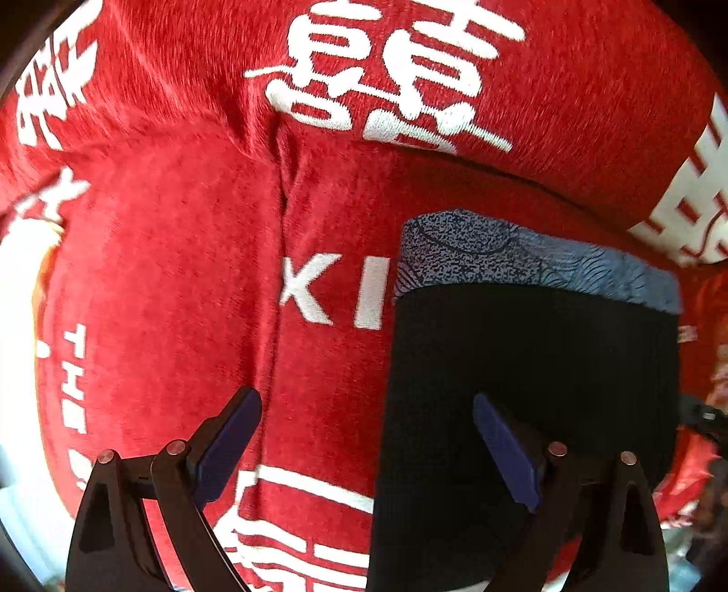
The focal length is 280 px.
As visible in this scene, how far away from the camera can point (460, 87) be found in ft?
0.424

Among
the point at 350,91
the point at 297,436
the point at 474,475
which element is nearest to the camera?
the point at 474,475

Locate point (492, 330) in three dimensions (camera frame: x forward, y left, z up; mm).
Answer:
(120, -57, -10)

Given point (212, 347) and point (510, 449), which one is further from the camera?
point (212, 347)

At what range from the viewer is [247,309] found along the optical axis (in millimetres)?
198

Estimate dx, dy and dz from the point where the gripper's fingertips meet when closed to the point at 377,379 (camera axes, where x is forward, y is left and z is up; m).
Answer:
(0.048, -0.007, -0.010)

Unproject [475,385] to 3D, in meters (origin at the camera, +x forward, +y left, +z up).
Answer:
(0.115, -0.048, -0.033)

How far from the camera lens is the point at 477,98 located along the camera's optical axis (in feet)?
0.434

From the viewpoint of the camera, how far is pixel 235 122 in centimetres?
15.6

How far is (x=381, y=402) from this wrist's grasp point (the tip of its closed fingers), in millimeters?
51

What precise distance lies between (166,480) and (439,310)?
0.124 metres

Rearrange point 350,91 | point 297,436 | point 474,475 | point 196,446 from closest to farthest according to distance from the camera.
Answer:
point 196,446, point 474,475, point 350,91, point 297,436

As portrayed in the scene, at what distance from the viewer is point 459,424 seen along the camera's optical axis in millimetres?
111

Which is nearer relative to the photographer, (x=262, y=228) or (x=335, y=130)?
(x=335, y=130)

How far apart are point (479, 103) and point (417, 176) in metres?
0.084

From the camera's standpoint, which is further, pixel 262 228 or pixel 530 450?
pixel 262 228

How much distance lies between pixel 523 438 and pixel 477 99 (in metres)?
0.186

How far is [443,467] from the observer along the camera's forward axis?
105mm

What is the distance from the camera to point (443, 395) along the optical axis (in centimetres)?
11.7

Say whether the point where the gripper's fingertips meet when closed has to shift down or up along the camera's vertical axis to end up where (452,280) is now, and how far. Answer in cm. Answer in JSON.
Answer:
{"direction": "up", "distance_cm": 4.8}

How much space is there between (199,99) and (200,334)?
0.170 m

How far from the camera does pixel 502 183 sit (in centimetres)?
20.9

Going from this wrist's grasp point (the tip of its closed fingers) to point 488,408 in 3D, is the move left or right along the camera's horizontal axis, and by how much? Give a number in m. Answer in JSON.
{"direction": "right", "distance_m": 0.047}

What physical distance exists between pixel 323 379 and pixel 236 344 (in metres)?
0.070

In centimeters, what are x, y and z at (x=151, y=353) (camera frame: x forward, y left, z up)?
(16.6, 16.3, -3.3)

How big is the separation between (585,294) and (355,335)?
0.145 metres

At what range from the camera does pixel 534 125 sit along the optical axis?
0.134 metres
